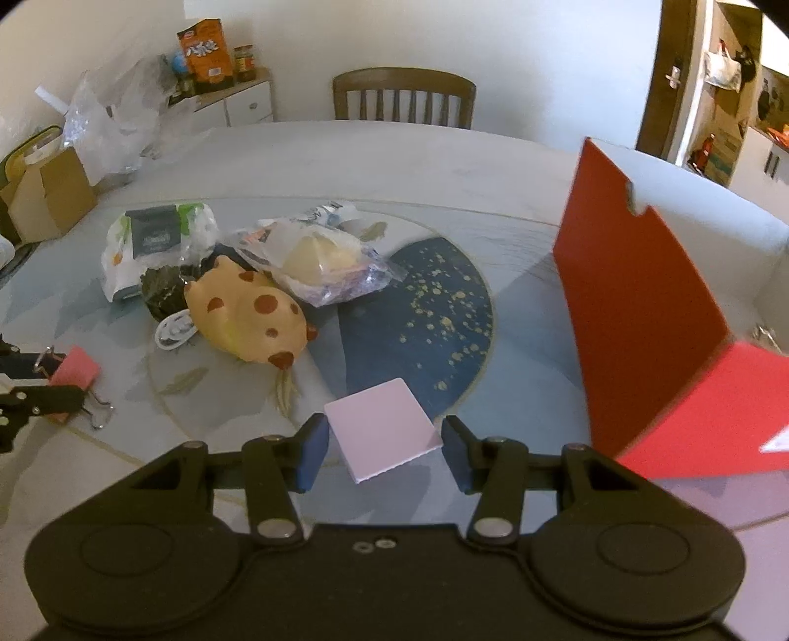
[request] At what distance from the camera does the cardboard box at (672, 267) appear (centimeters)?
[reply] 12.0 centimeters
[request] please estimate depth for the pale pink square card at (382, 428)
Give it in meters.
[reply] 0.145 meters
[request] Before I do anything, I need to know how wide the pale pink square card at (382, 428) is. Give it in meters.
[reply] 0.037 meters
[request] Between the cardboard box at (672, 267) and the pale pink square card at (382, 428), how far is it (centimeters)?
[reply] 14.2 centimeters
